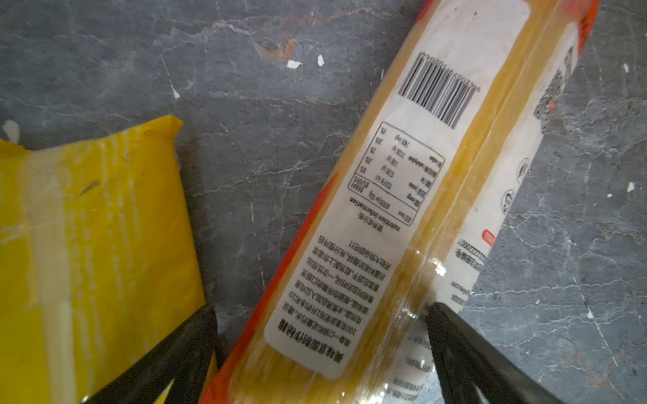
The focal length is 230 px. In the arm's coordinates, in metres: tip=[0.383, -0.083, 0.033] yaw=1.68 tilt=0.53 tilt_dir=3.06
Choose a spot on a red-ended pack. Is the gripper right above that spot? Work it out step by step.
Red-ended pack: at (385, 209)
Going straight down, the gripper lands at: (321, 322)
Gap right in the image ~ 0.025 m
Gap up in the image ~ 0.044 m
Image right, in the arm's axes = (cos(yaw), sin(yaw)) = (cos(1.68), sin(1.68)) = (-0.109, 0.994)
Image up, in the arm's axes = (-sin(yaw), cos(yaw)) = (-0.994, -0.109)
Move = gap right * image right + gap up * image up = 0.025 * (-0.109, 0.994) + 0.044 * (-0.994, -0.109) = (-0.046, 0.020) m
New position = tip + move = (0.383, -0.083) + (-0.046, 0.020) = (0.337, -0.063) m
Length of the move = sqrt((-0.046)**2 + 0.020**2) = 0.050 m
Lined up (within 0.02 m)? 0.050 >= 0.02, so no
